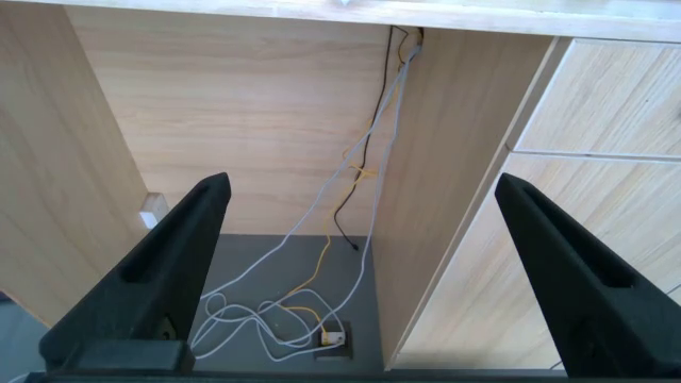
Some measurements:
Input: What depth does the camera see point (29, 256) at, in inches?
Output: about 28 in
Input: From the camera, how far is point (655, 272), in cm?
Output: about 62 cm
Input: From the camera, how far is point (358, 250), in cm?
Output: about 127 cm
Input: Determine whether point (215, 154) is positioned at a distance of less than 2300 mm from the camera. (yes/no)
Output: yes
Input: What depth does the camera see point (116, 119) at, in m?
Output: about 0.96 m
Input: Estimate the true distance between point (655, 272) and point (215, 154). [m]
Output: about 1.01 m
